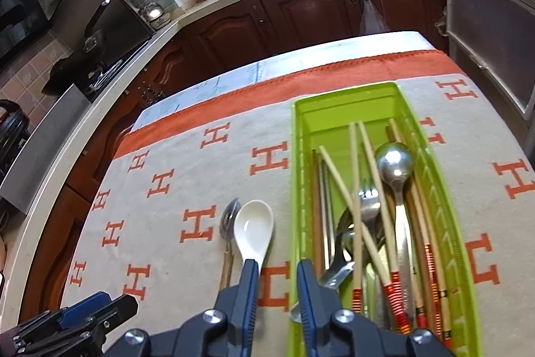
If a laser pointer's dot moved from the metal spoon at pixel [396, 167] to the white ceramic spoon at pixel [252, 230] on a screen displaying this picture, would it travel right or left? left
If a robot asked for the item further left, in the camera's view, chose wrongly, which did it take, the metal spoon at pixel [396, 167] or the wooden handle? the metal spoon
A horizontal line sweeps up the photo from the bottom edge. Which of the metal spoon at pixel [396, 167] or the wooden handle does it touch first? the wooden handle
